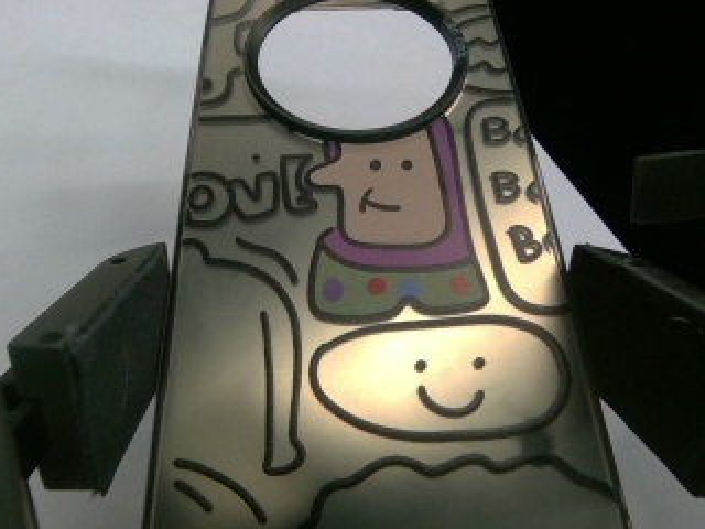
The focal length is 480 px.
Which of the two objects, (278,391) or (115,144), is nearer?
(278,391)

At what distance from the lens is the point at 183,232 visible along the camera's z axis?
0.286ft

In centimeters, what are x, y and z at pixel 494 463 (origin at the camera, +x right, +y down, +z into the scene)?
(2.2, 3.1, 7.5)

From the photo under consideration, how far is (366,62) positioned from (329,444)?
0.312 meters

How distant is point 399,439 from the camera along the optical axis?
0.075 metres

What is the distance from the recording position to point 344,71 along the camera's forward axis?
31.1 cm

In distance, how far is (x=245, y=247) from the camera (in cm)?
8.6

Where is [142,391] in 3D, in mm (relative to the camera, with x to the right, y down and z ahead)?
(-36, 22, 79)

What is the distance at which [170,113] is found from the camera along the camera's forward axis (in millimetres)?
201

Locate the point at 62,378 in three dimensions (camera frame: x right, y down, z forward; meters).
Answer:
(-0.038, 0.015, 0.059)

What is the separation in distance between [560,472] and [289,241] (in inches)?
2.26

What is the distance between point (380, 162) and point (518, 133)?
29 mm

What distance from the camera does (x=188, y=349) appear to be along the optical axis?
8.0 cm

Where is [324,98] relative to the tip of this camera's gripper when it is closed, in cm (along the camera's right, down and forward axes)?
(-1.8, -9.9, 16.7)

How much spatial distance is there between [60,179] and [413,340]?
5.45 inches

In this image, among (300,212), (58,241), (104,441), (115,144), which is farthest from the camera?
(115,144)

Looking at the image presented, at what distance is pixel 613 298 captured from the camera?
0.084 meters

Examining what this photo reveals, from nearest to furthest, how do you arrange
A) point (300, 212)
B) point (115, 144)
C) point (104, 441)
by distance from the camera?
point (104, 441) → point (300, 212) → point (115, 144)

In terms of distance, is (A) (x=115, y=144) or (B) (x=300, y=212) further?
(A) (x=115, y=144)

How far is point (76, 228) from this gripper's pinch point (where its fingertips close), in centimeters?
10.0

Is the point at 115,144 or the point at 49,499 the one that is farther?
the point at 115,144

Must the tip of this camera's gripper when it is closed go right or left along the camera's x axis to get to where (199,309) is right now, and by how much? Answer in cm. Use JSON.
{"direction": "left", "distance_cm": 2.8}

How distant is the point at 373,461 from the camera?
0.073 metres

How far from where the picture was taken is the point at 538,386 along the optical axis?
0.080 metres

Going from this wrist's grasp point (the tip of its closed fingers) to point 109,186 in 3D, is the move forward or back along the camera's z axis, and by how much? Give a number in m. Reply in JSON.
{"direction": "forward", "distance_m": 0.052}
